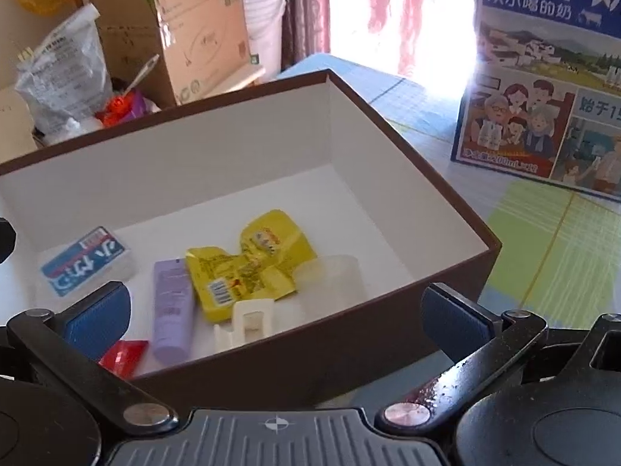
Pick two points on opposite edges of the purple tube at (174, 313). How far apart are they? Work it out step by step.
Physical size ≈ 3.4 cm
Opposite edges: (153, 312), (196, 314)
Size in pixels = √((196 − 153)² + (314 − 312)²) = 43 px
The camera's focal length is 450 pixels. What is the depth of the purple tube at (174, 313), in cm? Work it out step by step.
Distance = focal length × physical size / size in pixels = 450 × 3.4 / 43 = 35.6 cm
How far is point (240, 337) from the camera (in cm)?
30.9
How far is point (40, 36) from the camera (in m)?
1.481
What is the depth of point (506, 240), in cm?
38.4
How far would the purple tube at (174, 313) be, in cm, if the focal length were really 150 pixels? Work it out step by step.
Distance = focal length × physical size / size in pixels = 150 × 3.4 / 43 = 11.9 cm
